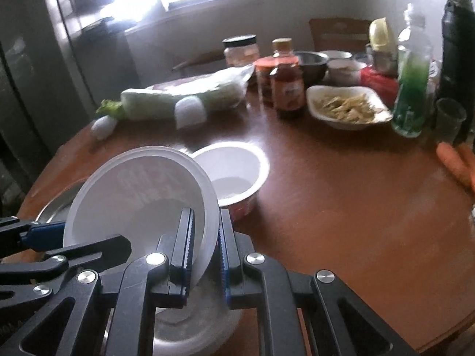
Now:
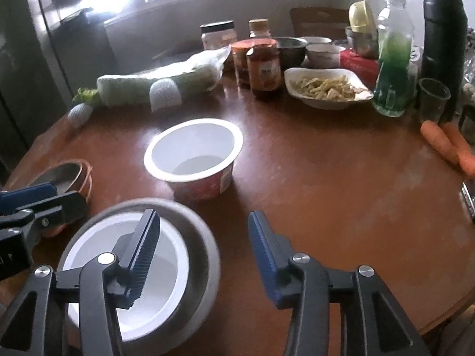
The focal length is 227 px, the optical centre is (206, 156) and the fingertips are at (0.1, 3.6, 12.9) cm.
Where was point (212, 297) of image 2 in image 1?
[236, 318]
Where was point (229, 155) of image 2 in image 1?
[256, 182]
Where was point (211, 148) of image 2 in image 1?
[237, 170]
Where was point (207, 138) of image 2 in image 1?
[233, 160]
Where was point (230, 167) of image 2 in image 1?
[256, 193]
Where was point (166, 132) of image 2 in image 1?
[193, 155]
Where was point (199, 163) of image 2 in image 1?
[225, 185]
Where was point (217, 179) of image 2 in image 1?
[243, 204]
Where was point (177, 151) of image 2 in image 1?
[204, 171]
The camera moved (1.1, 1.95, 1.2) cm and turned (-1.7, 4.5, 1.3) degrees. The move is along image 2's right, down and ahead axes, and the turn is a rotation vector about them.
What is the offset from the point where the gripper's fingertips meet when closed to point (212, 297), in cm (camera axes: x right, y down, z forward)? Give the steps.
In image 1: (236, 318)
Lens distortion: too large to triangulate
Estimated depth ≈ 12.7 cm
Right of the camera ≈ 0.4 cm
Down from the camera ≈ 9.2 cm
Offset = (right, down, depth) - fingertips = (0.4, 9.2, 12.7) - (0.1, 3.6, 12.9) = (0.3, 5.6, -0.2) cm
Would the fingertips close on that exact spot? no
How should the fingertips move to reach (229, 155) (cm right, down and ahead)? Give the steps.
In image 1: (256, 182)
Lens distortion: small
Corrected for the turn = (256, 182) rotated by (1.7, -4.5, -1.3) degrees = (238, 174)
Parallax in y = 174 - 155 = 19 px
Pixels from centre = 174 - 156 = 18 px
Depth = (focal length * move down - pixels from centre * move ahead) / parallax = (227 * 1.95 - 18 * 1.2) / 19 = (442.65 - 21.6) / 19 = 421.05 / 19 = 22.2 cm
Right of the camera = (x - centre x) * depth / focal length = (229 - 206) * 22.2 / 227 = 2.2 cm
Down from the camera = (y - centre y) * depth / focal length = (155 - 156) * 22.2 / 227 = -0.1 cm
Offset = (right, down, depth) - fingertips = (2.2, -0.1, 22.2) - (0.1, 3.6, 12.9) = (2.1, -3.7, 9.3) cm
Would the fingertips close on that exact spot? no
